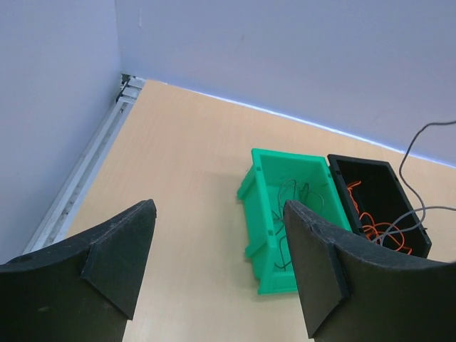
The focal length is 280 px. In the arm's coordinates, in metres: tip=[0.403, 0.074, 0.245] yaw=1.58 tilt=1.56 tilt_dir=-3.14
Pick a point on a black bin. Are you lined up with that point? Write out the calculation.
Black bin: at (379, 196)
Where the gripper would land if lowered vertically: (179, 308)
Offset right in the image ≈ 0.300 m
Offset up in the image ≈ 0.171 m
Image right, in the arm's axes = (cos(yaw), sin(yaw)) = (cos(1.58), sin(1.58)) = (-0.009, 1.000)
Image up, in the arm's axes = (-sin(yaw), cos(yaw)) = (-1.000, -0.009)
Move = offset right × image right + offset up × image up = 0.300 × (-0.009, 1.000) + 0.171 × (-1.000, -0.009) = (-0.174, 0.298) m
Target = tip + move = (0.403, 0.074) + (-0.174, 0.298) = (0.229, 0.372) m
Length of the move = √((-0.174)² + 0.298²) = 0.345 m
Lined up (within 0.02 m)? 0.345 ≥ 0.02, so no
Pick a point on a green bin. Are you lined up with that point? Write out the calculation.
Green bin: at (279, 177)
Where the gripper would land if lowered vertically: (179, 308)
Offset right in the image ≈ 0.131 m
Offset up in the image ≈ 0.186 m
Image right, in the arm's axes = (cos(yaw), sin(yaw)) = (cos(1.58), sin(1.58)) = (-0.009, 1.000)
Image up, in the arm's axes = (-sin(yaw), cos(yaw)) = (-1.000, -0.009)
Move = offset right × image right + offset up × image up = 0.131 × (-0.009, 1.000) + 0.186 × (-1.000, -0.009) = (-0.187, 0.129) m
Target = tip + move = (0.403, 0.074) + (-0.187, 0.129) = (0.216, 0.203) m
Length of the move = √((-0.187)² + 0.129²) = 0.227 m
Lined up (within 0.02 m)? 0.227 ≥ 0.02, so no
